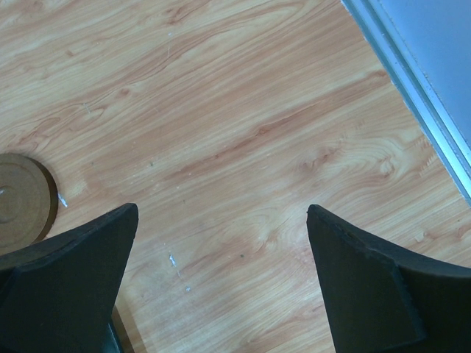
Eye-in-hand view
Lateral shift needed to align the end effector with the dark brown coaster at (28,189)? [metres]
About 0.216 meters to the left.
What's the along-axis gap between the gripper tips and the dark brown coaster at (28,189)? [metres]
Approx. 0.105 meters.
